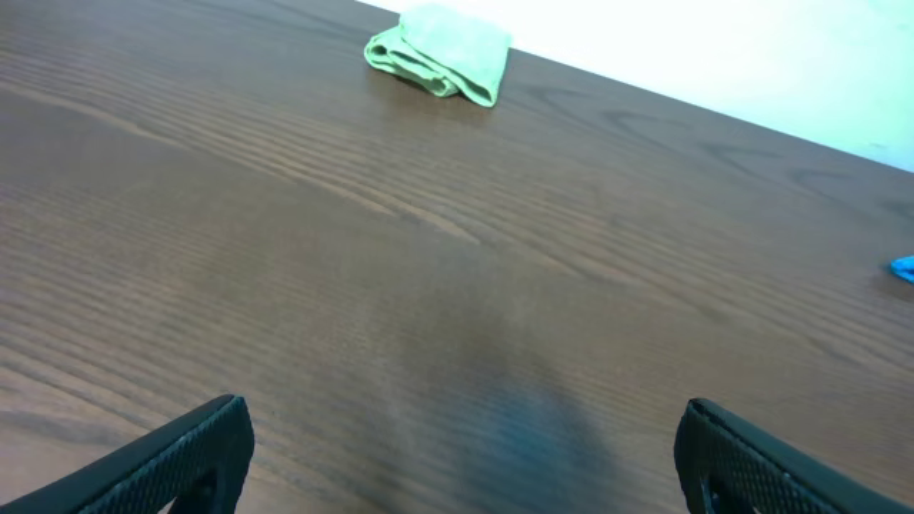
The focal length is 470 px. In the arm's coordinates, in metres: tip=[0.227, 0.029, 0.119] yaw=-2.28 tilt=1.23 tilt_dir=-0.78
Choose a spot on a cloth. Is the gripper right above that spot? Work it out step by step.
Cloth: at (443, 49)
Going straight down, the gripper lands: below the image
Offset right in the image ~ 0.002 m
Offset up in the image ~ 0.405 m
Image right, in the arm's axes = (cos(yaw), sin(yaw)) = (cos(-2.28), sin(-2.28)) = (-0.651, -0.759)
Image up, in the arm's axes = (-sin(yaw), cos(yaw)) = (0.759, -0.651)
Move = offset right * image right + offset up * image up = 0.002 * (-0.651, -0.759) + 0.405 * (0.759, -0.651) = (0.306, -0.265) m
New position = tip + move = (0.227, 0.029) + (0.306, -0.265) = (0.533, -0.236) m
Distance to move = sqrt(0.306**2 + (-0.265)**2) = 0.405 m
Lined up (within 0.02 m)? 0.405 >= 0.02, so no
